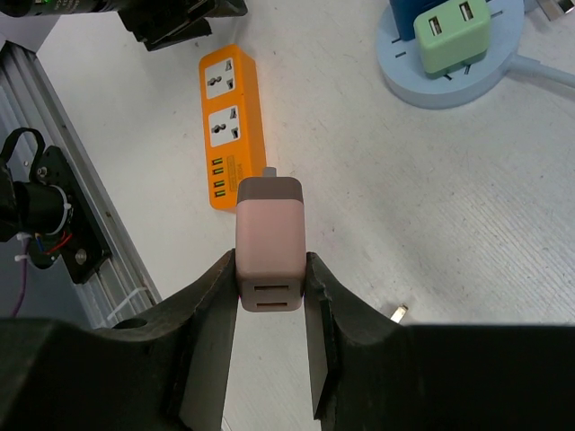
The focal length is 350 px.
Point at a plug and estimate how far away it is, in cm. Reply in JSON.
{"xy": [454, 30], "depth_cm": 21.0}
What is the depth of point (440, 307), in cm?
26.8
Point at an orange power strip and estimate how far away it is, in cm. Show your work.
Location: (228, 75)
Edge pixels: (204, 129), (262, 124)
Span in the image = sqrt((262 - 204)^2 + (129 - 124)^2) = 58 px
Physical span ≈ 5.6 cm
Depth = focal length * physical span / span in the image = 350 * 5.6 / 58 = 33.8 cm
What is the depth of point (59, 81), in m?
0.512
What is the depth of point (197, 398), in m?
0.087
